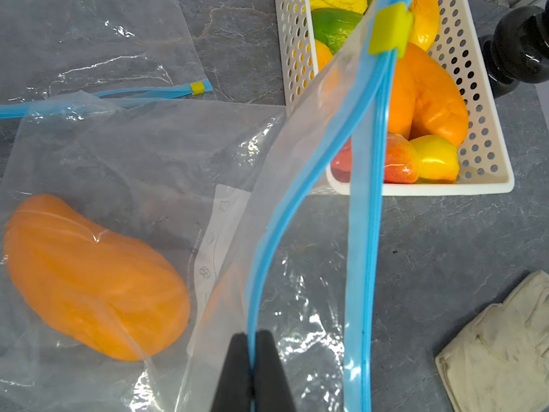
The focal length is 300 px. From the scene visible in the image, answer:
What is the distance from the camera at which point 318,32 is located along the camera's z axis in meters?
0.351

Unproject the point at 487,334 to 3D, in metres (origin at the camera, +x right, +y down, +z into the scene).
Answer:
(0.266, 0.150, 0.428)

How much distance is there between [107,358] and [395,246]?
0.336 metres

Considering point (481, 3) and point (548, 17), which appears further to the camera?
point (481, 3)

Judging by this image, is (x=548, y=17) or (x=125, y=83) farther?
(x=548, y=17)

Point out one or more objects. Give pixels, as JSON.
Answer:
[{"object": "zip-top bag", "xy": [363, 239]}, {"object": "yellow slider", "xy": [389, 27]}]

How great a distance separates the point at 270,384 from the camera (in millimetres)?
77

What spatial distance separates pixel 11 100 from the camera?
0.245 m

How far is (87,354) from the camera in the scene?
0.249m

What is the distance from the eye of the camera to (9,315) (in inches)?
9.05

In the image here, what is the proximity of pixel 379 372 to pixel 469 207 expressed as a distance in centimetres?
26.0

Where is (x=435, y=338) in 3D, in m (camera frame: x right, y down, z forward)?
(0.192, 0.148, 0.404)

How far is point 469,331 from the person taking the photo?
1.363 feet

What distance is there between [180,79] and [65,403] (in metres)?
0.295

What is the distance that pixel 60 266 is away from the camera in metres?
0.218

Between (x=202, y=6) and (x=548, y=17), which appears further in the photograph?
(x=548, y=17)

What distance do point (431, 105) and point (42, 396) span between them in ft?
1.559

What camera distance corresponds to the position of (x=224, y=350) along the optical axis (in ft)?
0.508
